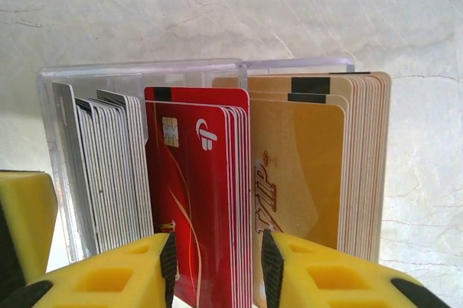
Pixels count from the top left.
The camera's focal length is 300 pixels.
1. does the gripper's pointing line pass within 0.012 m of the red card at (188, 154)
no
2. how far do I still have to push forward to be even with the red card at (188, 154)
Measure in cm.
1.8 cm
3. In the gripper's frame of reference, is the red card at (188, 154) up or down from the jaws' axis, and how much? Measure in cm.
2.4 cm up
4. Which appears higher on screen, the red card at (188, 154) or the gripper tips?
the red card at (188, 154)
